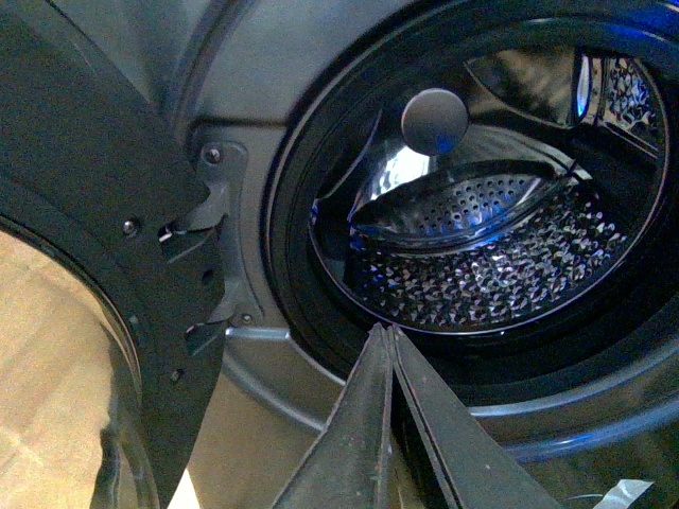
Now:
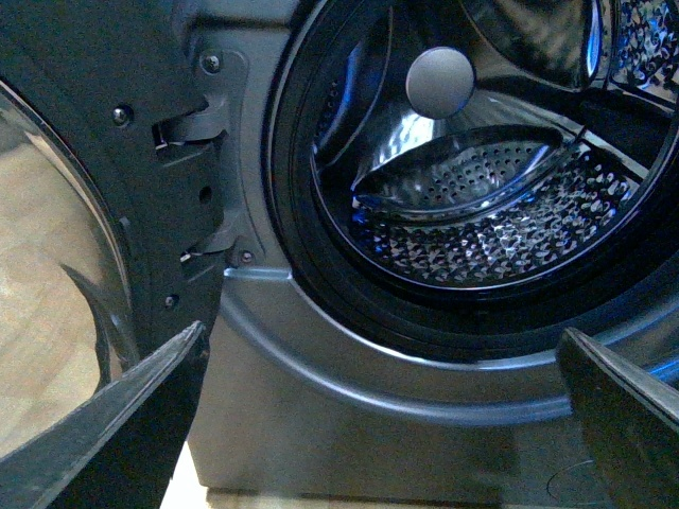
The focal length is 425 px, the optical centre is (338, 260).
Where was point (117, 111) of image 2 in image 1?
[126, 224]
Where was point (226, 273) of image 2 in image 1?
[227, 332]
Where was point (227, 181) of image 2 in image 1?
[227, 255]
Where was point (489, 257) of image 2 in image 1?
[482, 288]
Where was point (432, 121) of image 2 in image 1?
[427, 157]
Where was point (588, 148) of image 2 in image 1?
[578, 183]
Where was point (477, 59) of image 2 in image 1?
[470, 97]
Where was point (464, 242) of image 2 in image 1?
[458, 272]
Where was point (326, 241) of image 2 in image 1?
[322, 300]
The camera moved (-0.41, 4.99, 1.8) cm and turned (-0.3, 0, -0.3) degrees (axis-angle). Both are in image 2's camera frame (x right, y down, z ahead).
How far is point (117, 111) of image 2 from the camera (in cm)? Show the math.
In image 1: (126, 224)
Lens distortion: small
With the camera's turn undone = (126, 224) rotated by (0.3, 0, 0.3) degrees = (126, 221)
Disparity in y = 221 − 111 = 110 px
Pixels from centre = 221 − 260 = -39 px
Depth = (focal length × move down − pixels from centre × move ahead) ÷ disparity = (425 × 4.99 − (-39) × 1.8) ÷ 110 = (2120.75 − (-70.2)) ÷ 110 = 2190.95 ÷ 110 = 19.9 cm
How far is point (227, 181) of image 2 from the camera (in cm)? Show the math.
In image 1: (227, 255)
Lens distortion: small
With the camera's turn undone = (227, 255) rotated by (0.3, 0, 0.3) degrees = (227, 252)
Disparity in y = 252 − 181 = 71 px
Pixels from centre = 252 − 260 = -8 px
Depth = (focal length × move down − pixels from centre × move ahead) ÷ disparity = (425 × 4.99 − (-8) × 1.8) ÷ 71 = (2120.75 − (-14.4)) ÷ 71 = 2135.15 ÷ 71 = 30.1 cm
